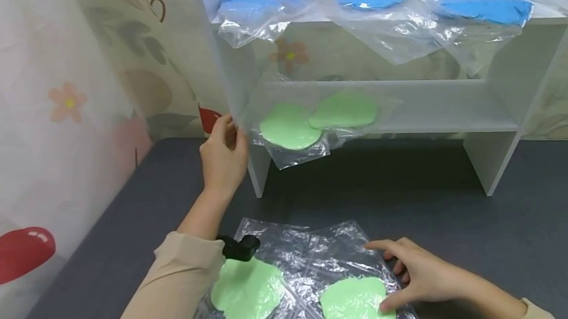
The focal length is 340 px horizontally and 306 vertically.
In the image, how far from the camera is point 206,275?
404mm

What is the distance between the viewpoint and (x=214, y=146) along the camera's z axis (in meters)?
0.455

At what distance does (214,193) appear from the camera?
17.36 inches

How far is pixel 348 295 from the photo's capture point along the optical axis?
0.464 metres

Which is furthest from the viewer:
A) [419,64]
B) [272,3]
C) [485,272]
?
[419,64]

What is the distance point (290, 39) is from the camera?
592 millimetres

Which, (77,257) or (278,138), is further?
(77,257)

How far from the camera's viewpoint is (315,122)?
47.3cm

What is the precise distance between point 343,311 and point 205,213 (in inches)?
8.84

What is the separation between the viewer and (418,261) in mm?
412

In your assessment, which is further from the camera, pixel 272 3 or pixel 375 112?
pixel 375 112

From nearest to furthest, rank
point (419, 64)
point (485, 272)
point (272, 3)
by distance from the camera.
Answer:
point (272, 3) → point (485, 272) → point (419, 64)

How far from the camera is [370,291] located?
461mm

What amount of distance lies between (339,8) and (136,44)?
494 millimetres

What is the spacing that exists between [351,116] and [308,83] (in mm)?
127

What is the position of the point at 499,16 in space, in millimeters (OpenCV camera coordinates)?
(216, -160, 298)

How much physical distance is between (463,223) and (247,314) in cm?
35.6

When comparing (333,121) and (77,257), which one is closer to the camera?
(333,121)

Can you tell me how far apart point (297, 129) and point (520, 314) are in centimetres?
35.1

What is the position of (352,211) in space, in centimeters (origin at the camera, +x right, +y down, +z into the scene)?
(11.8, 9.9, 58.0)

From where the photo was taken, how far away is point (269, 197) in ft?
2.056

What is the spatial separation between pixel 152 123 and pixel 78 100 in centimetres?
25.2

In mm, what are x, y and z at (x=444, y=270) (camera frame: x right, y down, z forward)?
(187, 144, 384)
